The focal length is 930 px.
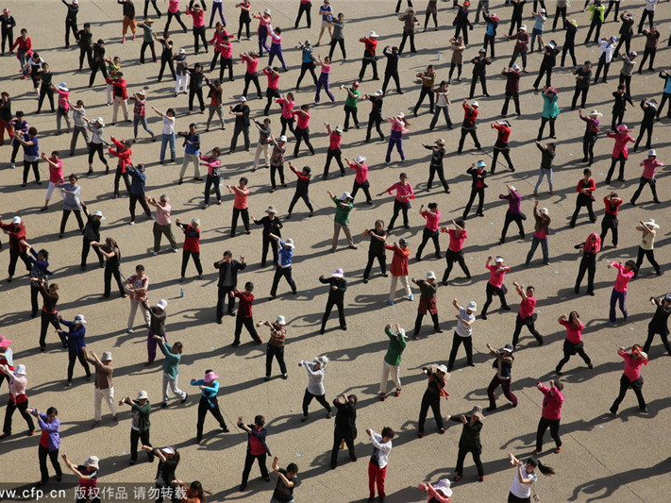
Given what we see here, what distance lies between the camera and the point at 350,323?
2012 cm

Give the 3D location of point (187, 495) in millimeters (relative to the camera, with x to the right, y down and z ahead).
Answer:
(-2277, 3757, 14299)

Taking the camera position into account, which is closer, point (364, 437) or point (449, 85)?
point (364, 437)

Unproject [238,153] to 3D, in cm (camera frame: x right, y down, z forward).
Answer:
(-274, -277, 2626)

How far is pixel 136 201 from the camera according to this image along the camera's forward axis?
76.4 ft

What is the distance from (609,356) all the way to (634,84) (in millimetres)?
14033

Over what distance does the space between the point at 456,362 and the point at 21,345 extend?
29.4 ft

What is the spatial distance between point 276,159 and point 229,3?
12.6 meters

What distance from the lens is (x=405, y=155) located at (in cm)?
2639

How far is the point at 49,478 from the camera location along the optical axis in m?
16.2

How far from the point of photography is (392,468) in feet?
54.0

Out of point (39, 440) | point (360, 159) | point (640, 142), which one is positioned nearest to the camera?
point (39, 440)

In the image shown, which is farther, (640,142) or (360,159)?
(640,142)

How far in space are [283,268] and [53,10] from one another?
1824 centimetres

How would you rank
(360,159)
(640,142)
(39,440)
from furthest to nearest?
(640,142) > (360,159) > (39,440)

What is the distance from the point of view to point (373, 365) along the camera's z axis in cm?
1889

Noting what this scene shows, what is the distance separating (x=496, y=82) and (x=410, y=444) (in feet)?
54.4

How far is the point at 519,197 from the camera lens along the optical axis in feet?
71.9

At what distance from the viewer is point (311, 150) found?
26.1 m

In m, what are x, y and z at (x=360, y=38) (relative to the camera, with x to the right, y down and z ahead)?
(0.88, -7.40, 32.24)

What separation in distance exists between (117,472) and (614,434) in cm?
908

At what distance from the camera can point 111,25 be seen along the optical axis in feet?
107

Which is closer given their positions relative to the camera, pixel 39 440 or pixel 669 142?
pixel 39 440
